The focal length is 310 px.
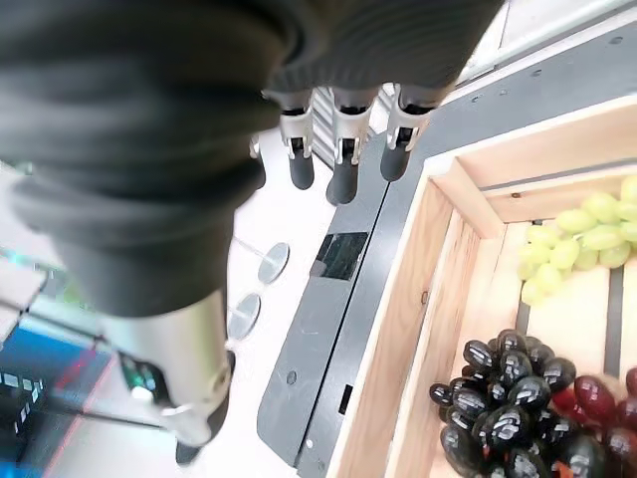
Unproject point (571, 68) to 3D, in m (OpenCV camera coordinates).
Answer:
(0.444, -0.308, 0.514)

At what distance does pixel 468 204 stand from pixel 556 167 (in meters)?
0.087

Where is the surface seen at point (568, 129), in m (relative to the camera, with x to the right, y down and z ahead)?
(0.229, -0.107, 0.270)

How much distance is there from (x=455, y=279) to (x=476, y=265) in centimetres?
5.2

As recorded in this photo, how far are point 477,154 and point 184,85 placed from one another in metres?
0.355

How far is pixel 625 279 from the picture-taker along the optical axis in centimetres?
28.5

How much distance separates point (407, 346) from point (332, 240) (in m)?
0.449

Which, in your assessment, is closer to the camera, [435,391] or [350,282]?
[435,391]

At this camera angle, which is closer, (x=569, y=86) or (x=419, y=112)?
(x=419, y=112)

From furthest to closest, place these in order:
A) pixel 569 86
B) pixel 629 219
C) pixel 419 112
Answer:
pixel 569 86 → pixel 629 219 → pixel 419 112

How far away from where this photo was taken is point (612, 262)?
0.288 metres

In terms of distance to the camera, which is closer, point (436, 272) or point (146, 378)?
point (146, 378)

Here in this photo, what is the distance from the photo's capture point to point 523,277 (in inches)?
13.70

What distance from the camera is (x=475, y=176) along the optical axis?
13.89 inches

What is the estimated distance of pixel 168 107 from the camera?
45 mm

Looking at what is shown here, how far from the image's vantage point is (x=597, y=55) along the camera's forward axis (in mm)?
484

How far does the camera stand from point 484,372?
0.947 ft

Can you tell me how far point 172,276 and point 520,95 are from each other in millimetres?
722

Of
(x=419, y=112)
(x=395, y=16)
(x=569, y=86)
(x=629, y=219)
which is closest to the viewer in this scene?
(x=395, y=16)

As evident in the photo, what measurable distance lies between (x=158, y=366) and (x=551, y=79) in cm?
72.8

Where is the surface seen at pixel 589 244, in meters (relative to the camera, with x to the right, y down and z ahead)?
(0.269, -0.009, 0.295)

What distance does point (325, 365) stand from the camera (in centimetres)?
56.9

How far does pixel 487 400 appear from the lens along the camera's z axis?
0.263 metres
